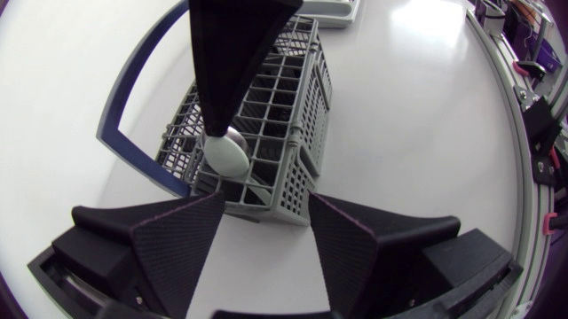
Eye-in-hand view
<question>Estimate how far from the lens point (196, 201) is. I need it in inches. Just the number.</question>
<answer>3.0</answer>
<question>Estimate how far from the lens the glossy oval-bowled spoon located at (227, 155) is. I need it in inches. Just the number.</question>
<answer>5.0</answer>
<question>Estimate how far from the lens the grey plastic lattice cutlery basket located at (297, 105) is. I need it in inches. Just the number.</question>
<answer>5.9</answer>
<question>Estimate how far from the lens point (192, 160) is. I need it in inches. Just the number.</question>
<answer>6.5</answer>
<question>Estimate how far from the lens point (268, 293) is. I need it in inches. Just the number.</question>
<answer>7.5</answer>
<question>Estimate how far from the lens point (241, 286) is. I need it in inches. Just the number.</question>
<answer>8.1</answer>
